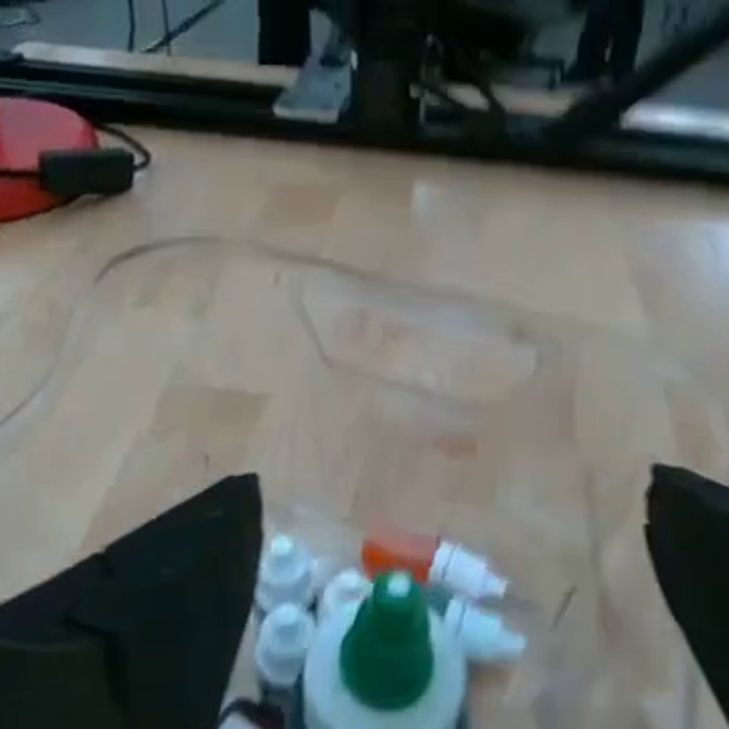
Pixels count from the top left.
For the TCP to aim directly at the green cap at pixel 389,632, the required in-plane correction is 0 in to the left and 2 in down.
